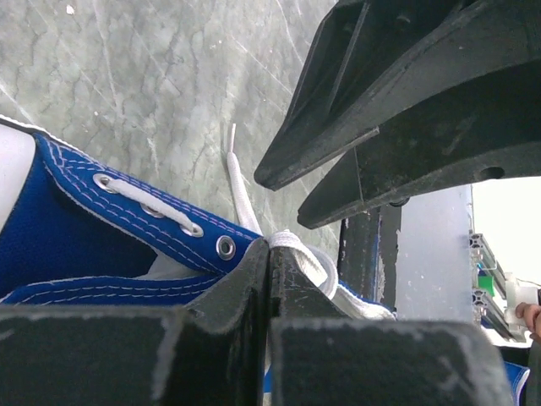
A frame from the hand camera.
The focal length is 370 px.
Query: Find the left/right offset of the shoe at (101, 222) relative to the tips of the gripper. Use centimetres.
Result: 5.5 cm to the left to line up with the shoe at (101, 222).
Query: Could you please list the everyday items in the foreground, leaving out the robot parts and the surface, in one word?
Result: Shoe
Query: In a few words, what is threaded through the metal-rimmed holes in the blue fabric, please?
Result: A white lace
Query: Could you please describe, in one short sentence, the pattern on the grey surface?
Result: It has a mottled, marble-like look with pale streaks.
